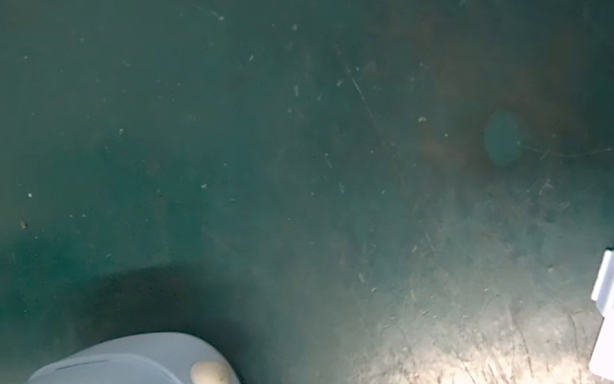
Q: Checking: how far is the spot at pixel column 64, row 4 from my camera right now, in centimetres? Use a full sentence.
A: The camera's distance to the spot at pixel column 64, row 4 comes out to 22.4cm.
Q: Checking: how far is the spot at pixel column 183, row 341 from my camera right now, in centimetres? Use a full sentence.
A: The camera's distance to the spot at pixel column 183, row 341 comes out to 20.9cm.
Q: Checking: how far is the spot at pixel column 336, row 367 from my camera right now, in centimetres? Use a full sentence.
A: The camera's distance to the spot at pixel column 336, row 367 comes out to 18.5cm.
Q: Checking: how far is the spot at pixel column 265, row 156 from my camera right now, in centimetres? Use a full sentence.
A: The camera's distance to the spot at pixel column 265, row 156 comes out to 18.6cm.
